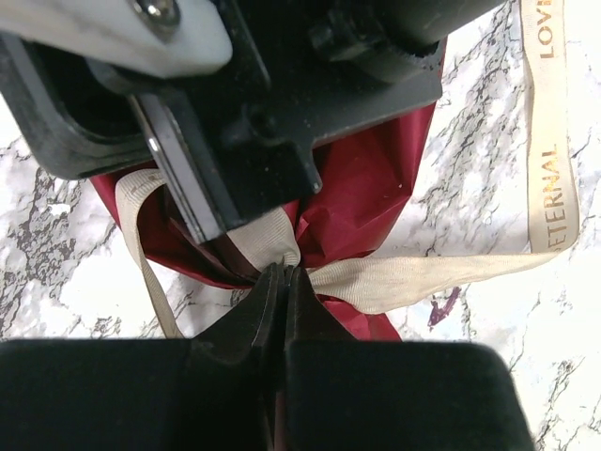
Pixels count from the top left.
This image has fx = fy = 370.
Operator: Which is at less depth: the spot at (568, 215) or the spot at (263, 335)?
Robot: the spot at (263, 335)
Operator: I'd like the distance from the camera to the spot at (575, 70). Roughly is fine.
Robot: ~20 cm
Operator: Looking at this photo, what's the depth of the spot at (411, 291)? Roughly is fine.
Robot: ~18 cm
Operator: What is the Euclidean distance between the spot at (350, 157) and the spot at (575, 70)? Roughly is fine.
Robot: ~16 cm
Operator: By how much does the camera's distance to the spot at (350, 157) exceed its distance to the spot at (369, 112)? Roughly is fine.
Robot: ~8 cm
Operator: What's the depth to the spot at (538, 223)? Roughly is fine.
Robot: ~21 cm
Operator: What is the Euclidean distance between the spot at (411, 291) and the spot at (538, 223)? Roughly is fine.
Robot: ~10 cm
